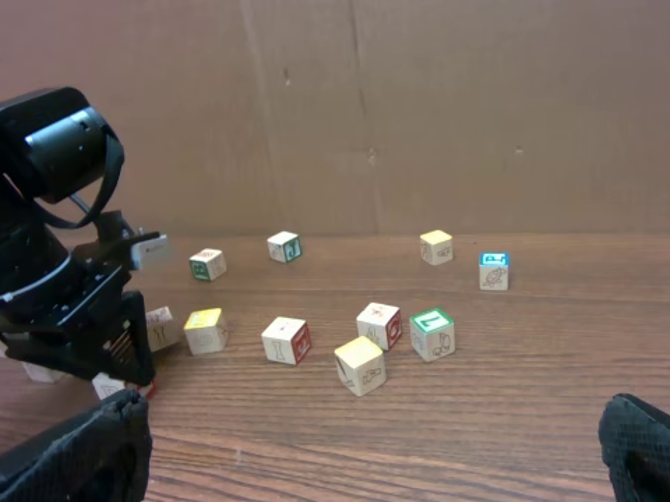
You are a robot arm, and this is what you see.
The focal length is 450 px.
> To get the blue-faced cube at (493, 260) farther from the gripper, should someone slide it right or left in the camera image?
right
> If the screen darkens row by row starting at the bottom, which of the plain wooden cube at (359, 354) or the blue-faced cube at (493, 260) goes dark first?
the plain wooden cube
> In a top-to-bottom list of what's in the photo, would the plain wooden cube at (359, 354) be placed after the blue-faced cube at (493, 260)?
yes
> Viewing this image upside down (turned, not mirrored), which side of the plain wooden cube at (359, 354) is the blue-faced cube at (493, 260) on, left or right?
left
